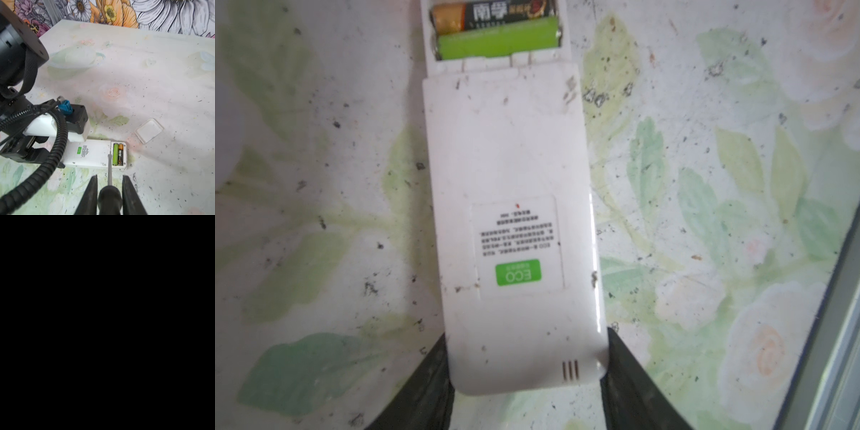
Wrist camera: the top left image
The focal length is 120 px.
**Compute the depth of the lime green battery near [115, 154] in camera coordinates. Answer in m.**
approximately 0.239 m

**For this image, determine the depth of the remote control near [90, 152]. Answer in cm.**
approximately 24.6 cm

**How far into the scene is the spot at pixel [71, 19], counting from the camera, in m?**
approximately 0.694 m

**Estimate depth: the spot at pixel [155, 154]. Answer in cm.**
approximately 24.4 cm

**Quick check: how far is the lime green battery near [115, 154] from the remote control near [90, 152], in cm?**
approximately 5.3 cm

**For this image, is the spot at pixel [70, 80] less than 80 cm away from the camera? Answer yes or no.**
yes

